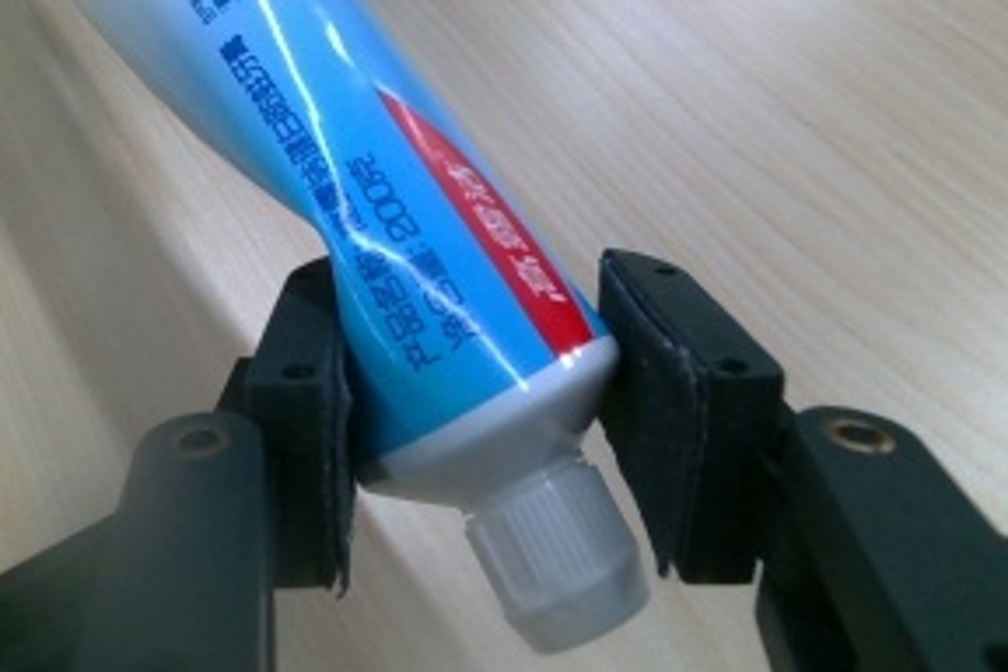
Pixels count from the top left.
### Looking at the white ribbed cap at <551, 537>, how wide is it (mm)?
16 mm

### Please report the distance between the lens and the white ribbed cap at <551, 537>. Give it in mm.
85 mm

